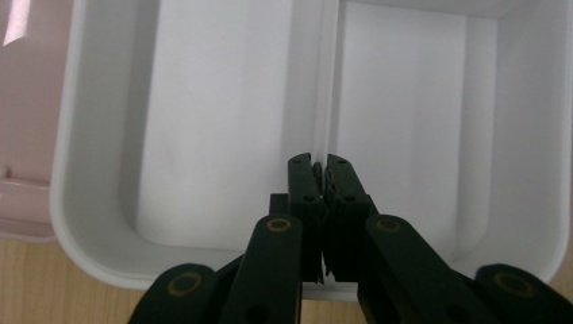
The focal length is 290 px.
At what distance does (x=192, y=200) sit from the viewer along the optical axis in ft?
0.57

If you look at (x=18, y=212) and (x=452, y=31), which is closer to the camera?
(x=18, y=212)

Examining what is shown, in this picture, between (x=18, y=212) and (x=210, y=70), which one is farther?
(x=210, y=70)

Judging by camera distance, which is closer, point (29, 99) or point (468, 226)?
point (29, 99)

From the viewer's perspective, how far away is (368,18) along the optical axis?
7.31 inches

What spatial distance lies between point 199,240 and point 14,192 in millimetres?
92

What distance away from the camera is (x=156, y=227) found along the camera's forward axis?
171 millimetres

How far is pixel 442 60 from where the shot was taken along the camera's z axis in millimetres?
185

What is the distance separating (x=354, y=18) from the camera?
18.5 centimetres

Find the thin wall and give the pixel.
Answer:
(323, 81)

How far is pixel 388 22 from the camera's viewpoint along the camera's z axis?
186mm

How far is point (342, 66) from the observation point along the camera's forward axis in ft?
0.60

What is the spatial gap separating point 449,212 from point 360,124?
76 mm

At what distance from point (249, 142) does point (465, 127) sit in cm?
13.5

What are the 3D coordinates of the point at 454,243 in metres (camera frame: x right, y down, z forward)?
(0.103, 0.050, 0.176)

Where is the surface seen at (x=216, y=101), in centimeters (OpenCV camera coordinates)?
(-4.2, -3.7, 18.1)

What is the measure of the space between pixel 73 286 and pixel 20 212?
0.447 feet

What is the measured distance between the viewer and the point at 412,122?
0.599 ft
